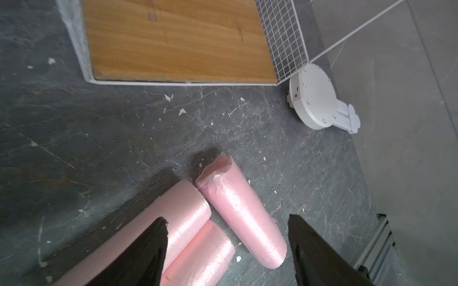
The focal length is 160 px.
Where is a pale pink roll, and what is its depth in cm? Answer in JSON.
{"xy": [221, 182], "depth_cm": 18.3}
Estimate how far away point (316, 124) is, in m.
0.306
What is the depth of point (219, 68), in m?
0.252
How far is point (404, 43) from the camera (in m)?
0.413
